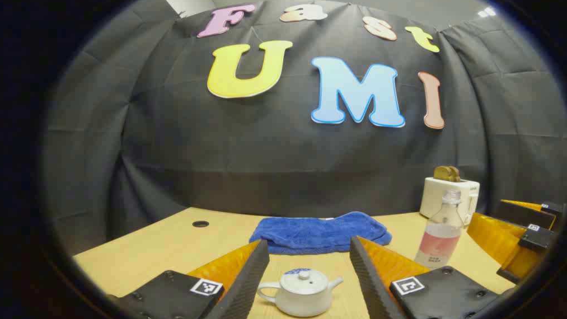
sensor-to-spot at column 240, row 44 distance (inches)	25
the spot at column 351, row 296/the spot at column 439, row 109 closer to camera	spot at column 351, row 296
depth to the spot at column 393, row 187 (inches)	24
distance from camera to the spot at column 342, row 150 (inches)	25
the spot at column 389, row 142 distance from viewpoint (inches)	24
